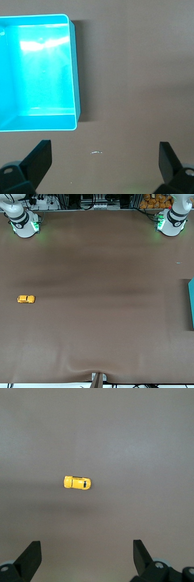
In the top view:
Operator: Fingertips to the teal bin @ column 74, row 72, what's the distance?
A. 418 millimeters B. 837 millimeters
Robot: A. 418 millimeters
